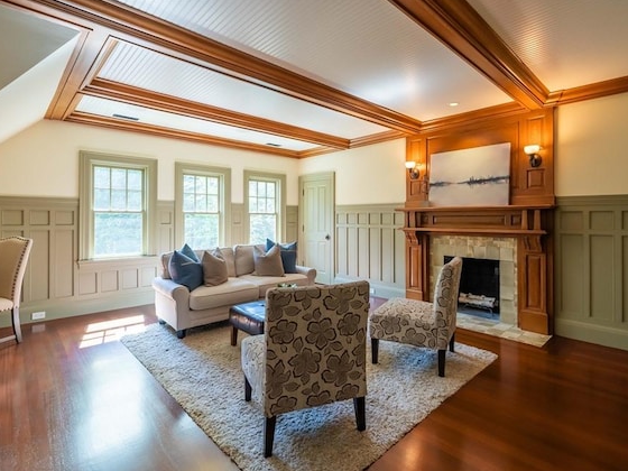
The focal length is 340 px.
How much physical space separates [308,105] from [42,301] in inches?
165

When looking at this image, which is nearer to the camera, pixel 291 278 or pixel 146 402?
pixel 146 402

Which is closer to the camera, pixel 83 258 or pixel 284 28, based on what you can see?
pixel 284 28

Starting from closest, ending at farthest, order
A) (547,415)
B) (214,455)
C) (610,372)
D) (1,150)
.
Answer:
(214,455), (547,415), (610,372), (1,150)

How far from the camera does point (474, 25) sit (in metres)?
2.35

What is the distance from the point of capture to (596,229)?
3.61 meters

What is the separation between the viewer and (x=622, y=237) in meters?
3.45

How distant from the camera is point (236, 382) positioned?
2.76 meters

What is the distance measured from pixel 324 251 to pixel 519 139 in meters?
3.68

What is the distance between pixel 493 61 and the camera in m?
2.71

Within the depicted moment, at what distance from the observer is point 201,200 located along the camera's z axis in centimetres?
582

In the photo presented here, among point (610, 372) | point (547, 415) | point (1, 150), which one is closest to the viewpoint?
point (547, 415)

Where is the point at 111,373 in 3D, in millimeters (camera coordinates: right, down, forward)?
(-1743, 1193, 2932)

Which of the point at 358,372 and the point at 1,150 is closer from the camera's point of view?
the point at 358,372

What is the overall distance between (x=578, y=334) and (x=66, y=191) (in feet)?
21.3

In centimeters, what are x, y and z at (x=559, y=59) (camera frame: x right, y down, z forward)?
(216, -155, 297)

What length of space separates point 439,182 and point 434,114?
91 centimetres

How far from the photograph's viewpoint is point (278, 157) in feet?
22.2

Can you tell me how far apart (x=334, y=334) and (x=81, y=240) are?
166 inches

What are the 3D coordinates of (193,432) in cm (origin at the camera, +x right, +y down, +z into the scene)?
(-76, 125, 216)

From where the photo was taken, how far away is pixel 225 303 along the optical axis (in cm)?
404

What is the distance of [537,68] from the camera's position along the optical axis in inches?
125

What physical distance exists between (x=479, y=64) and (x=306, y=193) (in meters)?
4.46
